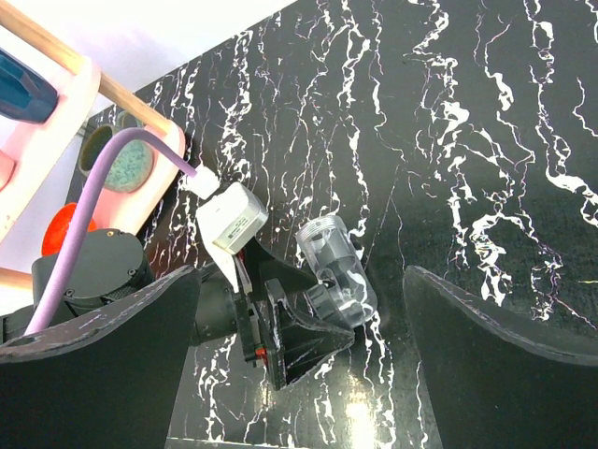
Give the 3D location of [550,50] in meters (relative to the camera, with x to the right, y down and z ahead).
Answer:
(0.267, -0.192, 0.389)

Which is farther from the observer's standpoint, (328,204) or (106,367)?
(328,204)

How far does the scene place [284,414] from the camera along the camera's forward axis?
39.9 centimetres

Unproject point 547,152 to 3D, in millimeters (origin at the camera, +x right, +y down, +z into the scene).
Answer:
(240, -74, 355)

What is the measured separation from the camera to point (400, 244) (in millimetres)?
399

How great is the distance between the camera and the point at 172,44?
743 millimetres

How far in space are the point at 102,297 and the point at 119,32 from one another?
698 millimetres

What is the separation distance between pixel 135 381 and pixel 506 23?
51.8 cm

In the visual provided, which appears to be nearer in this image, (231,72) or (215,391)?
(215,391)

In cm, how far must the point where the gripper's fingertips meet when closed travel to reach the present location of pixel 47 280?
16.5

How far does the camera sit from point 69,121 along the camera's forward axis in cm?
49.3

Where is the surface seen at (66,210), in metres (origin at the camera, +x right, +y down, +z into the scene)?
(-0.418, -0.031, 0.643)

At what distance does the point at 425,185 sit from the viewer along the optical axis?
0.408m

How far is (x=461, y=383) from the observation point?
0.097 metres

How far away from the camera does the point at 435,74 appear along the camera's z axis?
45.1cm

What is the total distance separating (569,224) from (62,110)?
634 mm

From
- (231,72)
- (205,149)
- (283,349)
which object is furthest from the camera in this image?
(231,72)

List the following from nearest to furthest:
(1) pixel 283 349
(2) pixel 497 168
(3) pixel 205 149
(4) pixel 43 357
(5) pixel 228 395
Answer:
(4) pixel 43 357 → (1) pixel 283 349 → (2) pixel 497 168 → (5) pixel 228 395 → (3) pixel 205 149

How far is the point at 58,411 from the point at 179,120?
71.7 centimetres

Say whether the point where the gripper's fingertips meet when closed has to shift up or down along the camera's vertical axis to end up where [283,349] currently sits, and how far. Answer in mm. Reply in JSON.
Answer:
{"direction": "down", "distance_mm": 75}

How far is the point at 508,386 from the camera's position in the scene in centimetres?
7.5

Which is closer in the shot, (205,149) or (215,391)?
(215,391)

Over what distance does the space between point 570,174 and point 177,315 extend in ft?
1.217

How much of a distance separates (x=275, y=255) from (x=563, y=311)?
0.864ft

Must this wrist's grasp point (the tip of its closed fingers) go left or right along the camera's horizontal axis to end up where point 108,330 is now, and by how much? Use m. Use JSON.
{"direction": "left", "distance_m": 0.044}

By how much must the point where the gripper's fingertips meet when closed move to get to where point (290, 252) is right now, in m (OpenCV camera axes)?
(-0.014, 0.011, 0.321)

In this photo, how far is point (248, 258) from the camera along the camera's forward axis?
1.185ft
